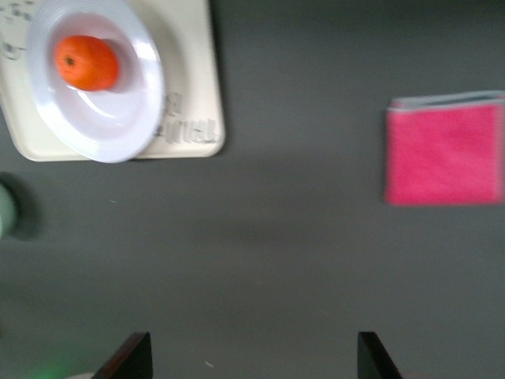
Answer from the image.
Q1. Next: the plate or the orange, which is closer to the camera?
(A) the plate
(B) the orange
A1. B

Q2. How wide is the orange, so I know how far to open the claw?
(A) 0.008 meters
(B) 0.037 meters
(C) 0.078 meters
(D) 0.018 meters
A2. C

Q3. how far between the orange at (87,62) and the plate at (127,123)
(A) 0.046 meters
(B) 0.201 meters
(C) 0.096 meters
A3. C

